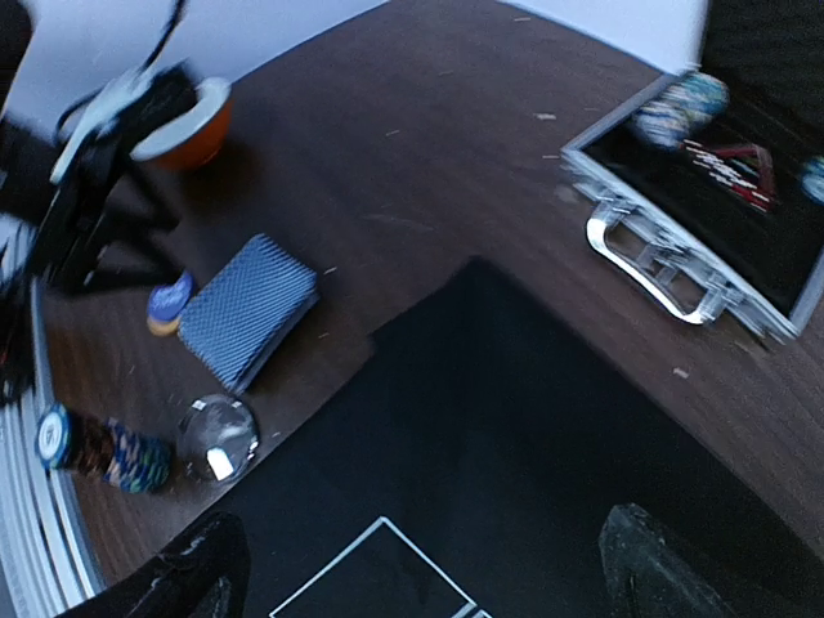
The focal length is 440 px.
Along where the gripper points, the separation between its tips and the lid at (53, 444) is 2.9 inches.
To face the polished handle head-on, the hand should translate 5.1 inches right and 1.3 inches up.
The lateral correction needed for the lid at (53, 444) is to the left.
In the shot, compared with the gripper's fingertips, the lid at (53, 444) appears higher.
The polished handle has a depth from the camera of 10.9 inches.
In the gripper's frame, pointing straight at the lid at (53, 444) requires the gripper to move down.
